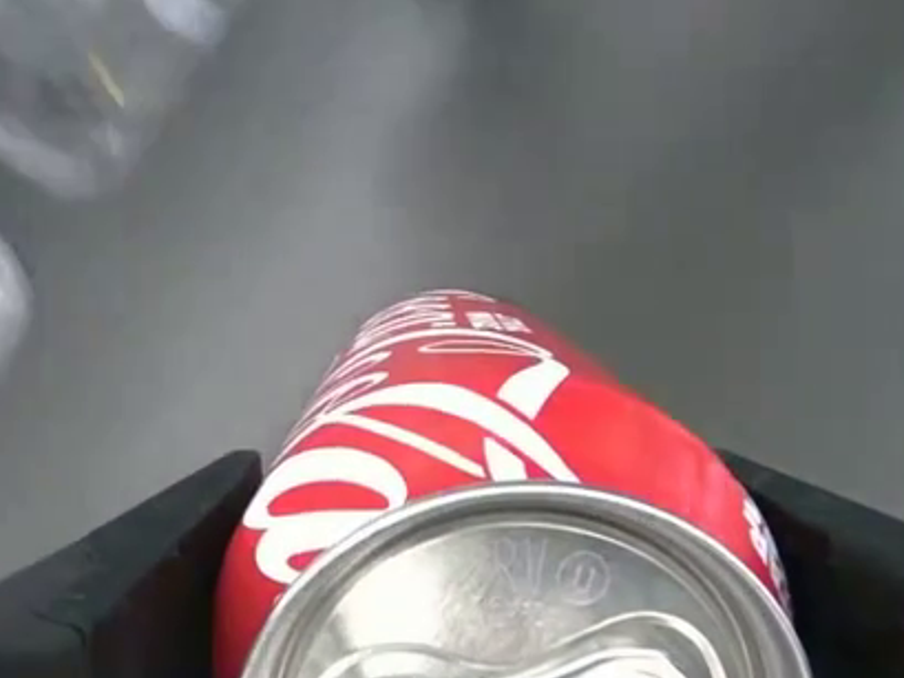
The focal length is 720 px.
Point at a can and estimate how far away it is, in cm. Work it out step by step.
Position in the image: (527, 621)
Opposite edges: (270, 619), (787, 619)
Size in pixels = 787 − 270 = 517 px
True size ≈ 4.8 cm
Depth = focal length × true size ÷ size in pixels = 720 × 4.8 ÷ 517 = 6.7 cm
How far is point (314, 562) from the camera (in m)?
0.066
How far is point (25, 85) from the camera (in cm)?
26.9
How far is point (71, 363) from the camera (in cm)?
25.9
